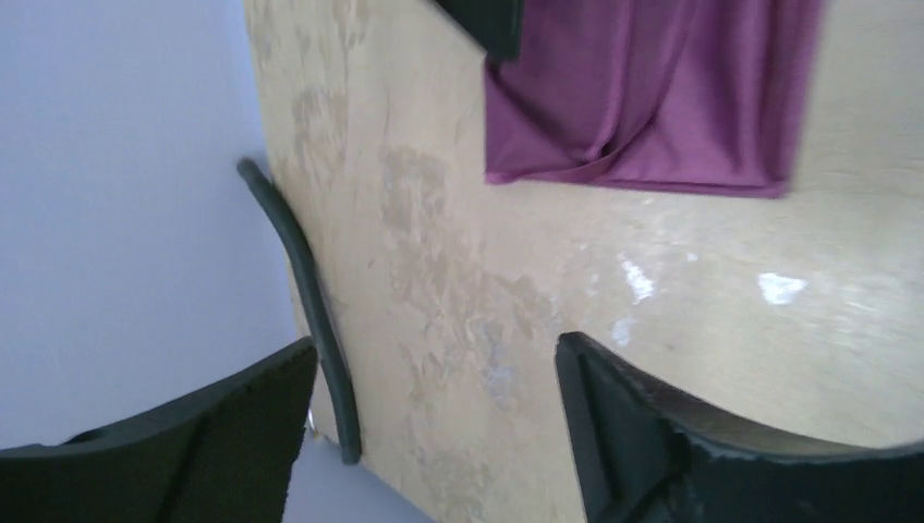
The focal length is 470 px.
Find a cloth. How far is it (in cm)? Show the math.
Position in the image: (646, 100)
Edge pixels: (486, 98), (803, 98)
Size in pixels = 803 - 486 = 317 px
Real size ≈ 15.7 cm
Depth = focal length · real size / size in pixels = 470 · 15.7 / 317 = 23.3 cm
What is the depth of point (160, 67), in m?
0.474
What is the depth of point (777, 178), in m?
0.206
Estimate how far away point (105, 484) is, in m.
0.062
